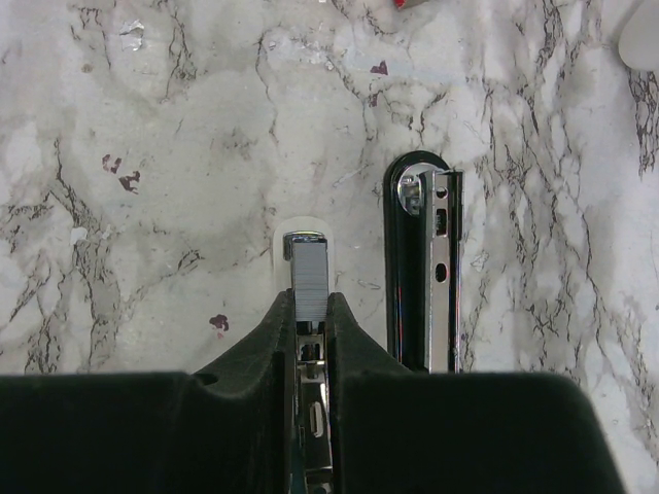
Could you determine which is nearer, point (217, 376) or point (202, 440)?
point (202, 440)

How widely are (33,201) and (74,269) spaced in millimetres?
35

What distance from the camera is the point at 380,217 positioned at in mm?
211

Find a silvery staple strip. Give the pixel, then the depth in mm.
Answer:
(307, 262), 153 mm

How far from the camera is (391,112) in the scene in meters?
0.210

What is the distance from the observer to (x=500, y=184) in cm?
22.3

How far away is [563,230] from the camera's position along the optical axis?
23.1 cm

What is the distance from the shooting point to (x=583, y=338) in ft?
0.773

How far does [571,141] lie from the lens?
0.756 ft

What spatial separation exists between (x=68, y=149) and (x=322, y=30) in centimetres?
13.5

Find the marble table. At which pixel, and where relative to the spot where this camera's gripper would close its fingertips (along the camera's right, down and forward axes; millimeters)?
[154,154], offset (-78, -65, 41)

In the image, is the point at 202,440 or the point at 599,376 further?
the point at 599,376

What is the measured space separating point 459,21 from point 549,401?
234mm

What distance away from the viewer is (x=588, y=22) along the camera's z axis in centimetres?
23.0

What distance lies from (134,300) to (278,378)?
0.140 metres

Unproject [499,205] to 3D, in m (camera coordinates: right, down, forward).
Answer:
(0.093, -0.025, 0.223)

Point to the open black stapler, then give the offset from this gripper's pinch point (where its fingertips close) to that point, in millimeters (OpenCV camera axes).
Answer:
[426,278], offset (50, -6, 40)

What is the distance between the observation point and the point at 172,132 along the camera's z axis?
0.191 metres

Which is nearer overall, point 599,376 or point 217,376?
point 217,376

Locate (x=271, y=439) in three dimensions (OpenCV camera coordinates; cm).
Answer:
(-1.0, 3.2, 6.8)
